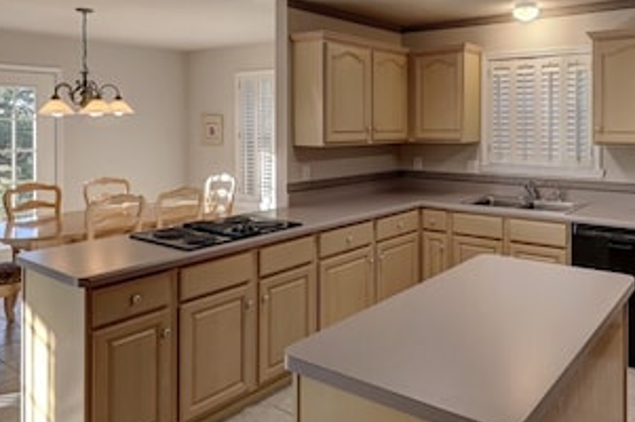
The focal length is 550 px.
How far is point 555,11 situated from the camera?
3.83 metres

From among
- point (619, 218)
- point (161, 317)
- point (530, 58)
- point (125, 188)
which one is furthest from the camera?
point (125, 188)

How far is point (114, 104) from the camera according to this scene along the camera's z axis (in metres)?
4.80

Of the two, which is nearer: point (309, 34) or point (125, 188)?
point (309, 34)

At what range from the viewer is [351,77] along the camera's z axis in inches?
157

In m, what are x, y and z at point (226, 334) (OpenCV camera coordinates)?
(-0.42, 0.59, 3.03)

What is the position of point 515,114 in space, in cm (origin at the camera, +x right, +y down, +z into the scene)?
(163, -78, 422)

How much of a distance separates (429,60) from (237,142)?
10.2 feet

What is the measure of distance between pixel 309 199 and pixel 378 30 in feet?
5.28

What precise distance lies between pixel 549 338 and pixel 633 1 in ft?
10.2

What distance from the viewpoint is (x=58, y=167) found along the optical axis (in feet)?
20.8

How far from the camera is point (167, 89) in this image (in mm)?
7191

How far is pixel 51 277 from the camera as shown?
2.60 m

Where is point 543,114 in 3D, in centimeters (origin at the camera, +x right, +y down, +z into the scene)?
(179, -76, 405)

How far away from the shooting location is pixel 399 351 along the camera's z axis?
149 centimetres

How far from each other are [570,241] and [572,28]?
1.66 metres

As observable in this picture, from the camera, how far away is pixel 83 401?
2557 millimetres

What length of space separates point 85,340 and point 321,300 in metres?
1.39

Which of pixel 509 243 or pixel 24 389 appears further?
pixel 509 243

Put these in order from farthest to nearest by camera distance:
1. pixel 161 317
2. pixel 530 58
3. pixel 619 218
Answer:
pixel 530 58 → pixel 619 218 → pixel 161 317

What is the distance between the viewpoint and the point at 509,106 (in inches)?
167

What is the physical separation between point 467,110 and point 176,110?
430 cm

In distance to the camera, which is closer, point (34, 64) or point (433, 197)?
point (433, 197)
